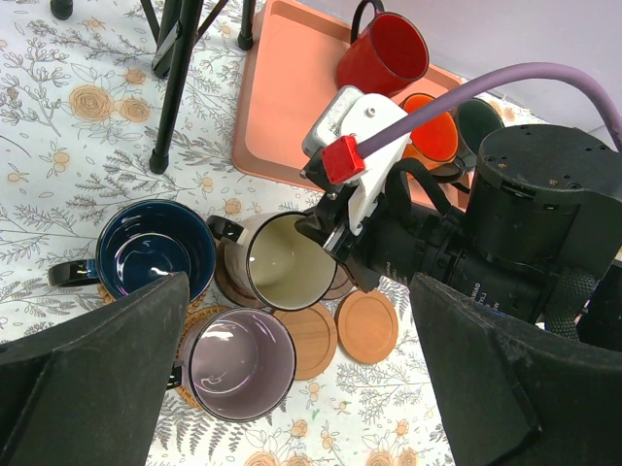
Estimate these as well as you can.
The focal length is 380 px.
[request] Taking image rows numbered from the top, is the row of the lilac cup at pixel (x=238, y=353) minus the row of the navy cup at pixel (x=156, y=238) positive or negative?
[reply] positive
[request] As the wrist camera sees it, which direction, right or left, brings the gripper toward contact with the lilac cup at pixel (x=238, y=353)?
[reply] left
